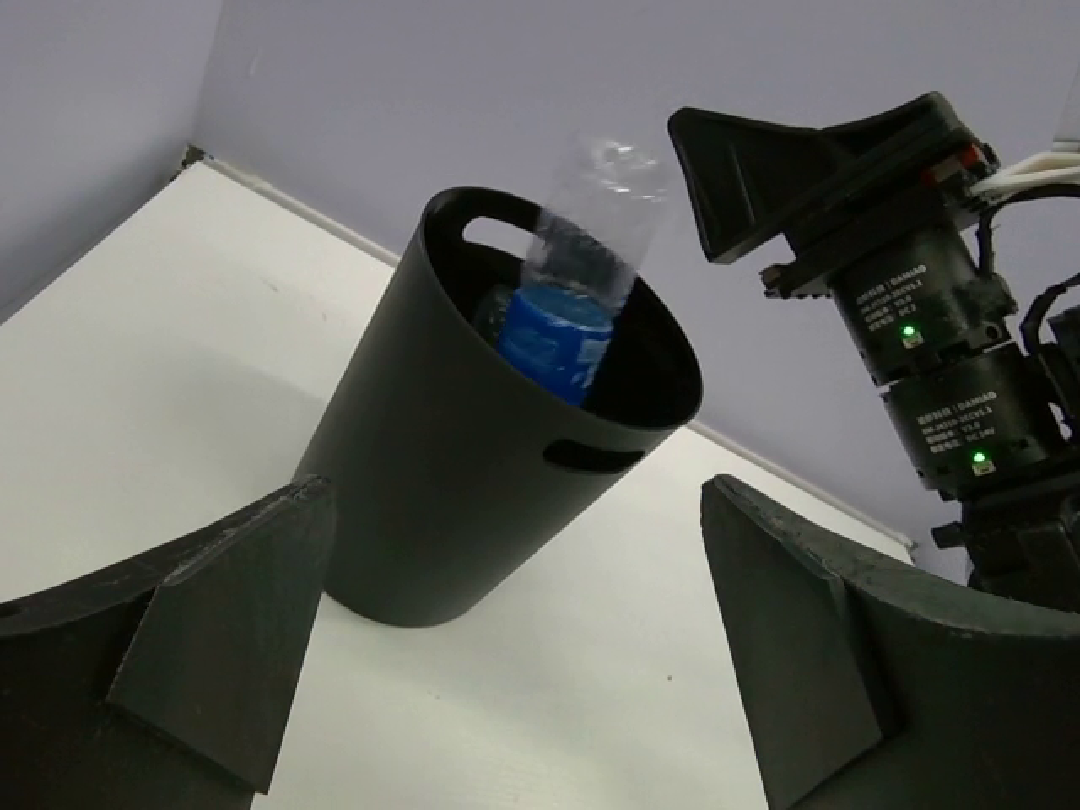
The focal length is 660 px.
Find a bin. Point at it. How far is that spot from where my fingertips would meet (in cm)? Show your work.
Where the fingertips would meet: at (519, 486), depth ≈ 14.9 cm
Bin: at (431, 490), depth ≈ 36.9 cm
Forward = object depth − fingertip depth = 36.9 − 14.9 = 22.0 cm
Right of the fingertips ≈ -5.8 cm
Down from the fingertips ≈ 2.6 cm
Distance = √(forward² + right² + down²) = √(22.0² + (-5.8)² + 2.6²) = 22.9 cm
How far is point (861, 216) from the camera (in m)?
0.265
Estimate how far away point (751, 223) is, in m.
0.276
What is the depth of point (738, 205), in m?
0.279
